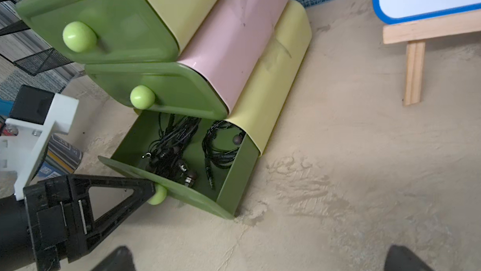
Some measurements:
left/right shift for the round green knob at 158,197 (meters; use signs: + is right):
-0.118
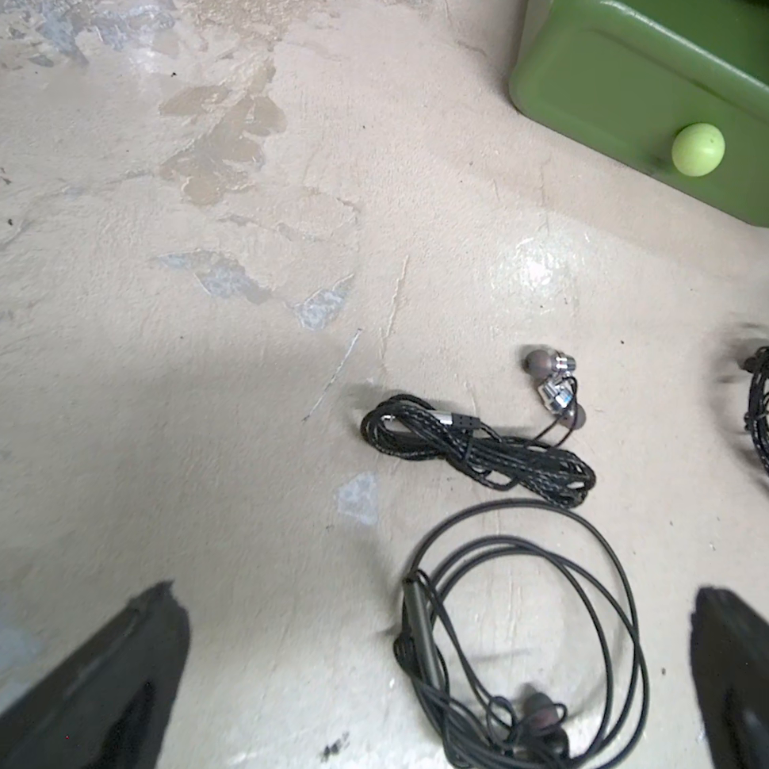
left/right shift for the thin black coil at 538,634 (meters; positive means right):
+0.035
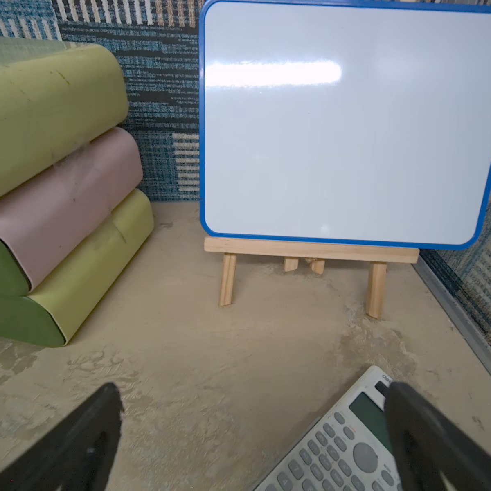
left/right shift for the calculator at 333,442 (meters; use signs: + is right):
+0.063
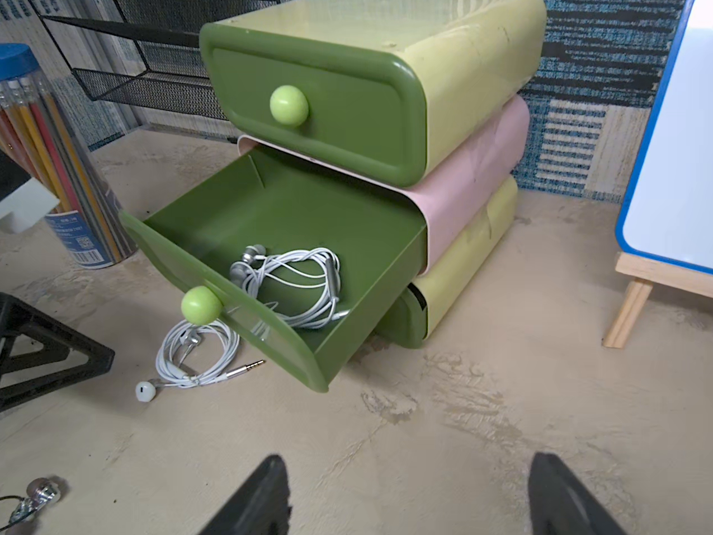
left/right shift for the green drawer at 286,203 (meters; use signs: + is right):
-0.125
